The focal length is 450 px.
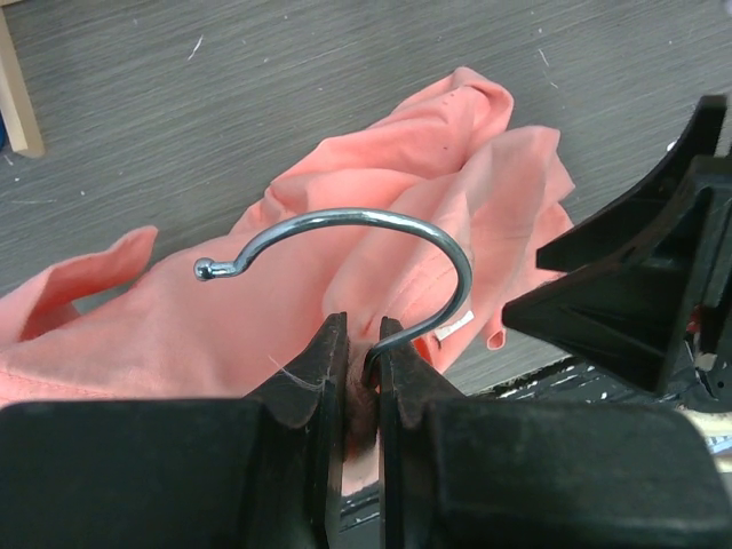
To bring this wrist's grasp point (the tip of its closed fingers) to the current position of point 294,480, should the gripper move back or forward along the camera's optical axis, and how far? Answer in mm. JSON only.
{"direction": "back", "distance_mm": 96}

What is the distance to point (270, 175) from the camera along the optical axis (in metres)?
0.393

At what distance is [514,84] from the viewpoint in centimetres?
40.6

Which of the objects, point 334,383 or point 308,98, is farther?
point 308,98

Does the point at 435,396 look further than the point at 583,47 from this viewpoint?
No

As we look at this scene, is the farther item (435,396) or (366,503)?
(366,503)

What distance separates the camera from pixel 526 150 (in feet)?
1.013

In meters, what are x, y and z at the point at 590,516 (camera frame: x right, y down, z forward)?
(0.015, 0.016, 0.029)

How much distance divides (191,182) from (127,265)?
0.291 feet

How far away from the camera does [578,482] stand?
1.21 inches

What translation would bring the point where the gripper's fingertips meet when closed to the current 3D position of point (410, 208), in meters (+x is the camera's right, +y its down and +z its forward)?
(0.033, -0.064, 0.161)

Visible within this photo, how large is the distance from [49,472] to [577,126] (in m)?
0.462

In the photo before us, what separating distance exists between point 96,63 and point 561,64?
1.357 feet

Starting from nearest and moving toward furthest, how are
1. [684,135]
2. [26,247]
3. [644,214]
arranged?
[684,135]
[644,214]
[26,247]

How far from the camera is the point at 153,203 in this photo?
0.388m

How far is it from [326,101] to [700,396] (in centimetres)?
34.2

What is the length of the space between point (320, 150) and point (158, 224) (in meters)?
0.155

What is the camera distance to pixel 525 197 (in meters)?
0.316

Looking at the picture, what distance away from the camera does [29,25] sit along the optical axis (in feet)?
1.248

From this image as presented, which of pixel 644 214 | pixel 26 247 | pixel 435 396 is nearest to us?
pixel 435 396

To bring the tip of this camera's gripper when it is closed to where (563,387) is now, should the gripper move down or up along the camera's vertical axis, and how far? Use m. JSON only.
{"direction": "down", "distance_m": 0.085}

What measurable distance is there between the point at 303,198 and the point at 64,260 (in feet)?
0.718

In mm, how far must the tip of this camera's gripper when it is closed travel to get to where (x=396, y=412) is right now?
78

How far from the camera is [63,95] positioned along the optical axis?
1.254 ft

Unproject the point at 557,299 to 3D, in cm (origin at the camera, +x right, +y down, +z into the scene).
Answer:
(9.0, 1.1, 20.9)

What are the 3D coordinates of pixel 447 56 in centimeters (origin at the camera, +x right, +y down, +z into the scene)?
(7.4, -19.8, 40.2)

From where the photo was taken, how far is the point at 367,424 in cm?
11.5
